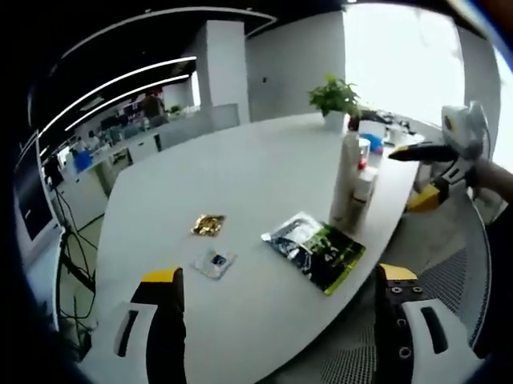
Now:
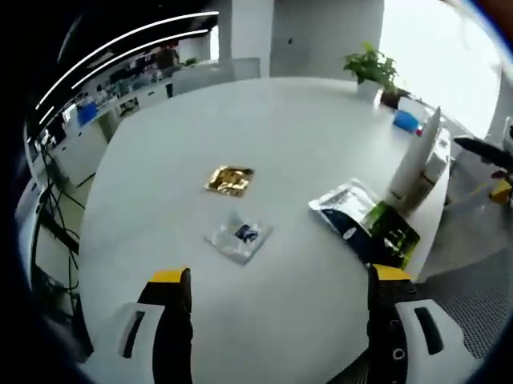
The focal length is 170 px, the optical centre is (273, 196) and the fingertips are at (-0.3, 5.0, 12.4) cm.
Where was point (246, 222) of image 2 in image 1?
[218, 253]
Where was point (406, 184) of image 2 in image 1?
[341, 207]
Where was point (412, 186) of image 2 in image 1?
[346, 207]
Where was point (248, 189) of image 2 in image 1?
[220, 230]
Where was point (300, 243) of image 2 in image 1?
[255, 264]
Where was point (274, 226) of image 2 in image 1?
[237, 255]
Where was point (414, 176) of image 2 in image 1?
[345, 199]
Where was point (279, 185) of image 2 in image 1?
[243, 225]
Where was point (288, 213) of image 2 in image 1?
[248, 244]
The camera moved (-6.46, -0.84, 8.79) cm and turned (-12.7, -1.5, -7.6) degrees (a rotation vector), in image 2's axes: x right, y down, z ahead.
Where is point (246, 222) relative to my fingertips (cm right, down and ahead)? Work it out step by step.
Match in image 1: (218, 253)
Lens distortion: too large to triangulate
Estimated depth ≈ 20.9 cm
Right of the camera = (x - centre x) * depth / focal length = (246 - 273) * 20.9 / 170 = -3.3 cm
Down from the camera = (y - centre y) * depth / focal length = (222 - 196) * 20.9 / 170 = 3.2 cm
Offset = (right, down, depth) - fingertips = (-3.3, 3.2, 20.9) - (-0.3, 5.0, 12.4) = (-3.0, -1.8, 8.5) cm
Between the fingers? no
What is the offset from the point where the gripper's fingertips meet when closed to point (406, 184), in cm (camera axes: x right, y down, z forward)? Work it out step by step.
Match in image 1: (341, 207)
Lens distortion: too large to triangulate
Estimated depth ≈ 18.5 cm
Right of the camera ≈ 18.7 cm
Down from the camera ≈ -1.7 cm
Offset = (right, down, depth) - fingertips = (18.7, -1.7, 18.5) - (-0.3, 5.0, 12.4) = (19.0, -6.7, 6.1) cm
Between the fingers? no
